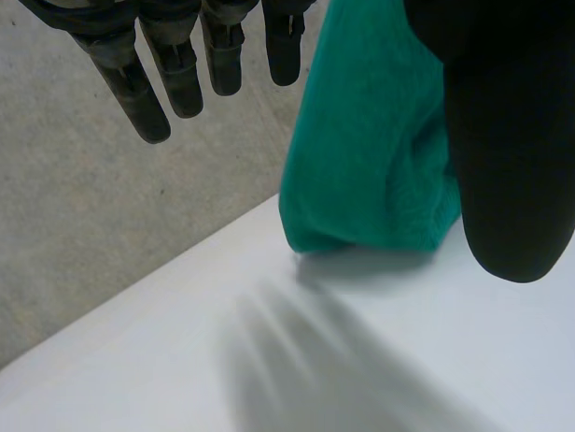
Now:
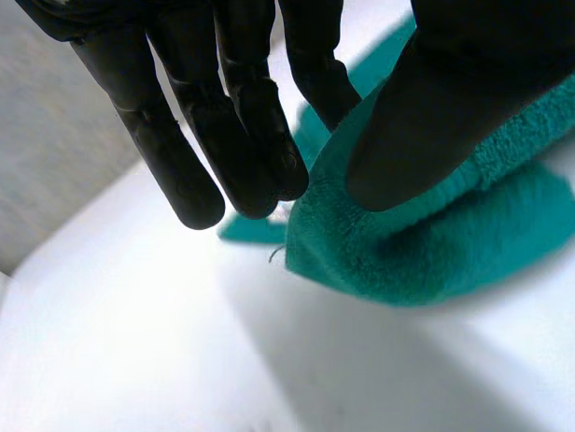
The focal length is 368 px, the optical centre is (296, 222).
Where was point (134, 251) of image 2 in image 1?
[116, 394]
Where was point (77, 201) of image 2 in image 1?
[82, 304]
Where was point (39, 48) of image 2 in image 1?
[83, 146]
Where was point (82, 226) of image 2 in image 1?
[77, 338]
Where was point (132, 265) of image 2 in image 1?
[105, 417]
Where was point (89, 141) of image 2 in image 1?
[110, 241]
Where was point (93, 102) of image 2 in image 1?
[124, 202]
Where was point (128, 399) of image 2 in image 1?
out of view
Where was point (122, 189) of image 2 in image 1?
[133, 298]
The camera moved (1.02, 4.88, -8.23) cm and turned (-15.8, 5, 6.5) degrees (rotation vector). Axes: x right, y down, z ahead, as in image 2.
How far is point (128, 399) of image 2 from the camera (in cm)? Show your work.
Same point in image 1: out of view, so can't triangulate
Estimated depth ~ 27.3 cm
